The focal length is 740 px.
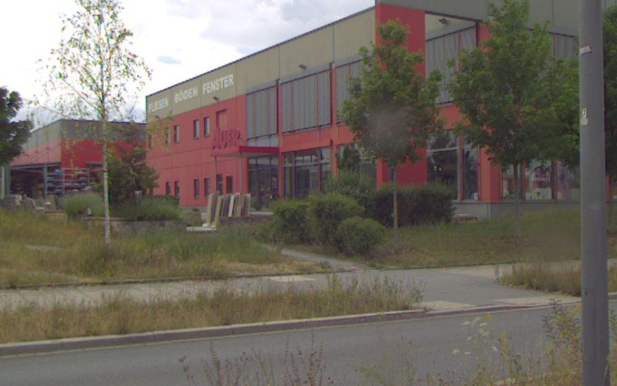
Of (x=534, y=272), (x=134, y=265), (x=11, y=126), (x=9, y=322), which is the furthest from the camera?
(x=11, y=126)

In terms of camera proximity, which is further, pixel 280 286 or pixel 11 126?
pixel 11 126

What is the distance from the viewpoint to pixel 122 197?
82.7ft

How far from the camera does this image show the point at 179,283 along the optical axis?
12.2m

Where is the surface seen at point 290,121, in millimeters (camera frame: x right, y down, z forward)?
(-1187, -4533, 48627)

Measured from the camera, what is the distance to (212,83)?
2323 inches

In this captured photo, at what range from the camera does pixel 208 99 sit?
5987cm

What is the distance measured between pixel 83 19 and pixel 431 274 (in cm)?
945

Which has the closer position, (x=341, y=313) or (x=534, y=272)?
(x=341, y=313)

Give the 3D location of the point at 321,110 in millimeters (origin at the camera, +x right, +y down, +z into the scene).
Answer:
(852, -4890, 45425)

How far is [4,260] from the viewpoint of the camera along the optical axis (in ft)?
54.2

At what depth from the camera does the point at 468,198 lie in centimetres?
3471

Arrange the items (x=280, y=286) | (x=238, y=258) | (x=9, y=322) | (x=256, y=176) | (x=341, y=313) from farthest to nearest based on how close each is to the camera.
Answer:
(x=256, y=176)
(x=238, y=258)
(x=280, y=286)
(x=341, y=313)
(x=9, y=322)

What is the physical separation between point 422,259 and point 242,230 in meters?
5.45

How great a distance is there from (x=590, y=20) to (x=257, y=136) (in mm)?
48918

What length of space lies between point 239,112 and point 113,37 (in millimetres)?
38691

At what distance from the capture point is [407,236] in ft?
74.7

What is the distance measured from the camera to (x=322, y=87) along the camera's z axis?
4521 centimetres

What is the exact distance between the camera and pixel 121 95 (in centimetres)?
1684

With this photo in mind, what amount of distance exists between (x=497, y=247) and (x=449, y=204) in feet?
27.8

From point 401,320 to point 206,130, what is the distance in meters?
51.4

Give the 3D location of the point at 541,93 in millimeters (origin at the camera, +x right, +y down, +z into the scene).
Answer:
(7250, -2978, 22925)

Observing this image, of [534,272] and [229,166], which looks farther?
[229,166]
